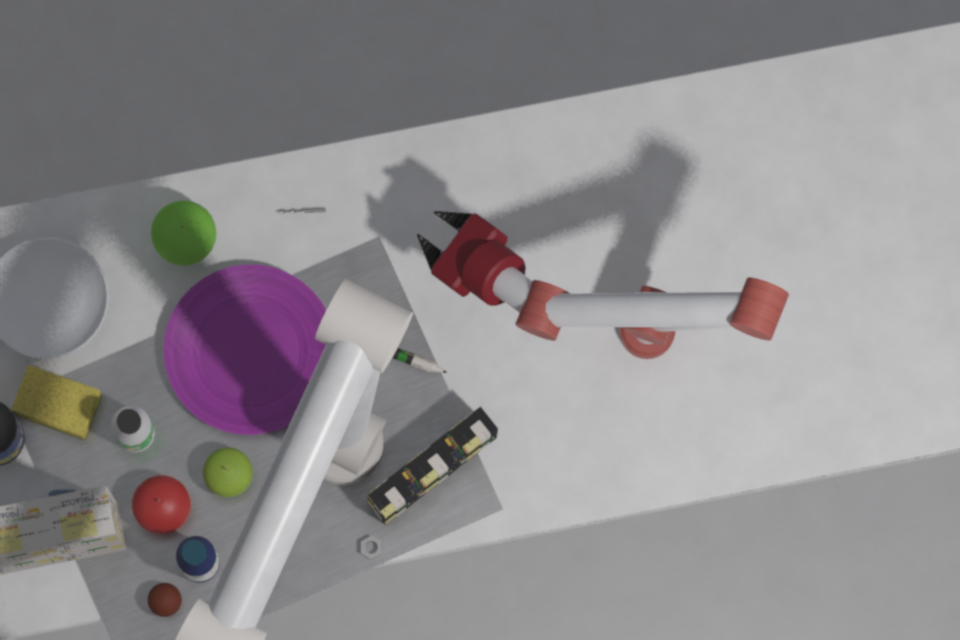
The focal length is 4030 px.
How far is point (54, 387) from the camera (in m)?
5.023
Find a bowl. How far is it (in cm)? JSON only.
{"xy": [51, 297], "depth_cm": 507.9}
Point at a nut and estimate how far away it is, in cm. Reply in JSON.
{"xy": [374, 554], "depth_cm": 502.2}
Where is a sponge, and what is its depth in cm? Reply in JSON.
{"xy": [56, 402], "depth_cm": 502.0}
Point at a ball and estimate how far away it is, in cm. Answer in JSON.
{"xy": [164, 599], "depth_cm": 498.0}
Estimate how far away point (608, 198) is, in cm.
511.5
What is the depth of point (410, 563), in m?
5.777
